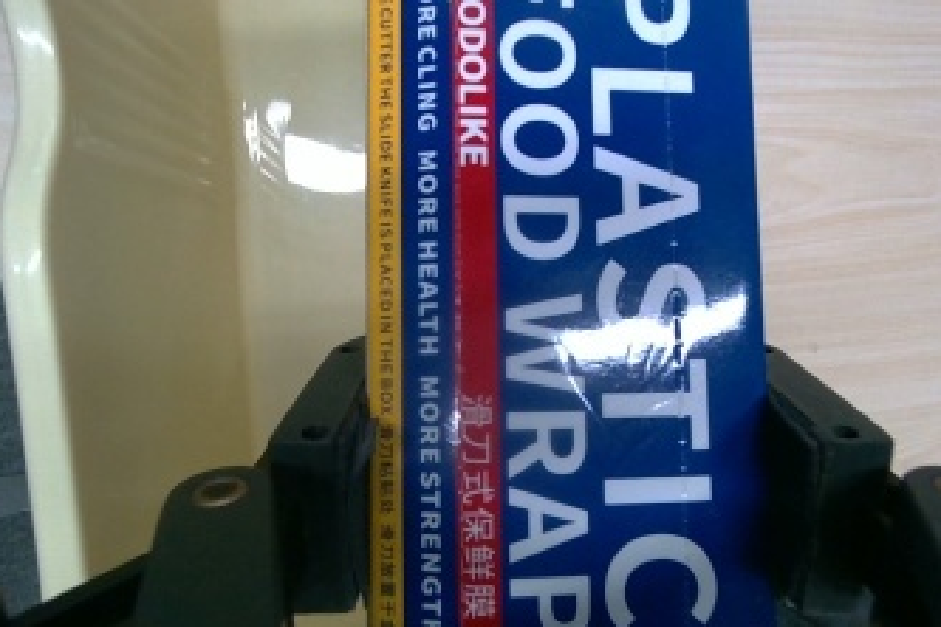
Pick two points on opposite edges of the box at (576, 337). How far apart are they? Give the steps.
Actual span ≈ 5.4 cm
Edge pixels: (371, 340), (761, 336)
Apparent span = √((761 − 371)² + (340 − 336)²) = 390 px
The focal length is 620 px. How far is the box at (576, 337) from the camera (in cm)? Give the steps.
Distance = focal length × actual span / apparent span = 620 × 5.4 / 390 = 8.6 cm
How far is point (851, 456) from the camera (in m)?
0.073
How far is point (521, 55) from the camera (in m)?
0.086
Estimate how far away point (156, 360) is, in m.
0.189
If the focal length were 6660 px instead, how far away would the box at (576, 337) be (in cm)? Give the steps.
Distance = focal length × actual span / apparent span = 6660 × 5.4 / 390 = 92.2 cm
